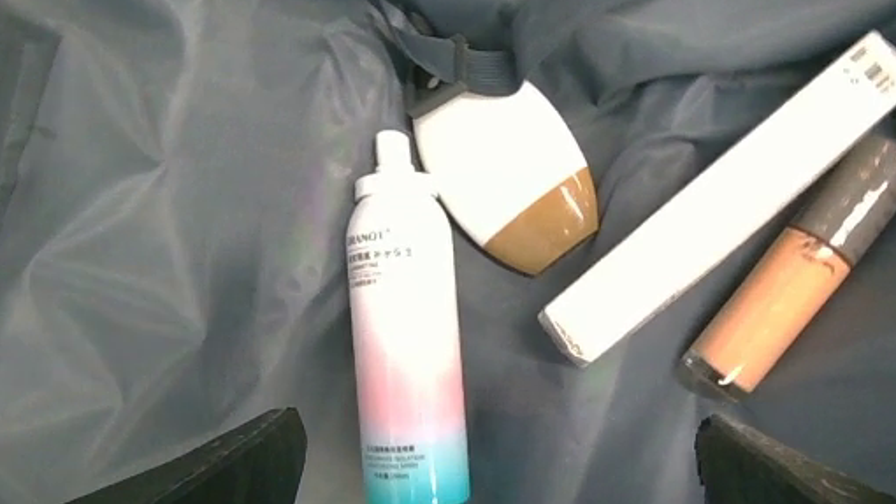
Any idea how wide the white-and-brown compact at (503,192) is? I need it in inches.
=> I'd estimate 2.4 in.
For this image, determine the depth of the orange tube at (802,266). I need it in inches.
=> The camera is 10.7 in from the orange tube at (802,266).
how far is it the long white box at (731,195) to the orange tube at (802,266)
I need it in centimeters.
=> The distance is about 4.8 cm.
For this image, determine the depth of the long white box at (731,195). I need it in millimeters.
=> 249 mm or so.
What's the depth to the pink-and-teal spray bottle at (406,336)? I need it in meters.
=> Approximately 0.273 m.
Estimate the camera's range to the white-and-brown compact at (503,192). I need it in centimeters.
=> Roughly 28.4 cm from the viewpoint.
